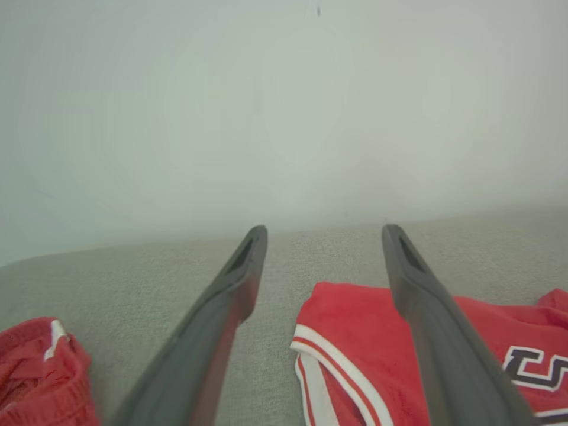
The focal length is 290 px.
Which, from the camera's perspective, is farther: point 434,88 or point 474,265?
point 434,88

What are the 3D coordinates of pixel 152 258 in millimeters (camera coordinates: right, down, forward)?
(-150, 53, 341)

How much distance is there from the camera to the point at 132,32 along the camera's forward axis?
1.216 ft

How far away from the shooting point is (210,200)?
48.4 centimetres

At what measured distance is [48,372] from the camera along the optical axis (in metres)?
0.192

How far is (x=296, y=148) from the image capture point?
454 mm

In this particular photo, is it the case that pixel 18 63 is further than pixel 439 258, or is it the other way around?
pixel 18 63

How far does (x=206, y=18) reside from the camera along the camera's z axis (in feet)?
1.211

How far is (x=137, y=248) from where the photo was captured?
1.207 feet

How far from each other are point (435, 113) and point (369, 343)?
40.4 cm

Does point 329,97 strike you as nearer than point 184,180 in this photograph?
Yes

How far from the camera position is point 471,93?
432 millimetres

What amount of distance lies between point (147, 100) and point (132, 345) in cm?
31.6

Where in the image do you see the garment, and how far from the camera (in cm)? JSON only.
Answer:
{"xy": [358, 349], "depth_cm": 19.8}

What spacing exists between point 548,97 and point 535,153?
10.7 centimetres

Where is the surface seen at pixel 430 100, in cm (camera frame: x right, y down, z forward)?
(23.5, -18.2, 43.3)

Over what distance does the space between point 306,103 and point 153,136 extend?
0.735 ft

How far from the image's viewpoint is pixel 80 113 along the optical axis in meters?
0.408
